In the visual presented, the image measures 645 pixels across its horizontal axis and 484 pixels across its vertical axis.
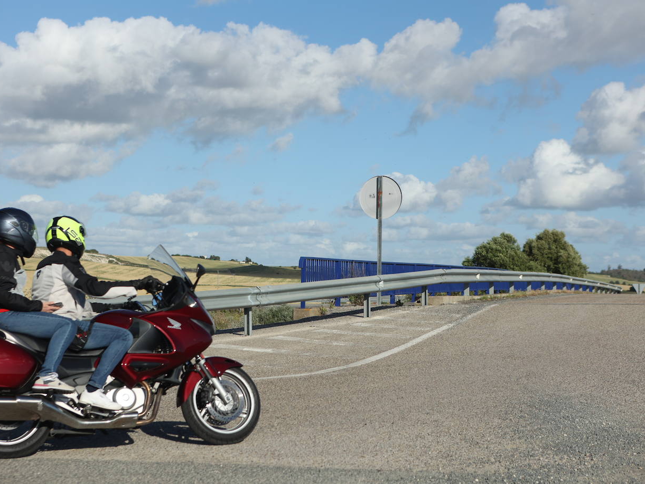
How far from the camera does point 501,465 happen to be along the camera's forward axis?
14.3 ft

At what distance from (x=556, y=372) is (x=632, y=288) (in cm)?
3873

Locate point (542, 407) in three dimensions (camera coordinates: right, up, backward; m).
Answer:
(1.92, -1.44, -5.98)

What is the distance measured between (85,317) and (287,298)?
6931 millimetres

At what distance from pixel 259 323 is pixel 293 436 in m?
10.3

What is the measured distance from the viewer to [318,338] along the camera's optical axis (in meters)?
10.7

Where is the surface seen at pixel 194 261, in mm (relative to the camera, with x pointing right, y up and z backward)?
(-991, -153, -5279)

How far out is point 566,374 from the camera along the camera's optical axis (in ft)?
24.9

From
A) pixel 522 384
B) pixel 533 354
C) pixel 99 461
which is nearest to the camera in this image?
pixel 99 461

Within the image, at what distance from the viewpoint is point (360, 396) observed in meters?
6.50

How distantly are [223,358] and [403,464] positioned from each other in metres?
1.57

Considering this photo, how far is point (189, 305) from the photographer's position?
16.3 feet

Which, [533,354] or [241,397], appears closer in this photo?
[241,397]

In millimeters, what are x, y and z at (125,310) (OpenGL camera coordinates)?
(-1425, -497, -4954)

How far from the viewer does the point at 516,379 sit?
7295 mm

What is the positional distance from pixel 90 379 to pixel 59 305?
0.58 metres

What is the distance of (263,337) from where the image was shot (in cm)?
1087

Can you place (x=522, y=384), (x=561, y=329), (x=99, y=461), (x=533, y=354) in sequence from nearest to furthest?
(x=99, y=461) → (x=522, y=384) → (x=533, y=354) → (x=561, y=329)

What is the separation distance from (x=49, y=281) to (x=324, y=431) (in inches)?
90.8

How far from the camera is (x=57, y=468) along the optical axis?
4404 millimetres

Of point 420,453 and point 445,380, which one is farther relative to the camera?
point 445,380

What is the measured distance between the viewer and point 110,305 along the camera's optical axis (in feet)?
17.6
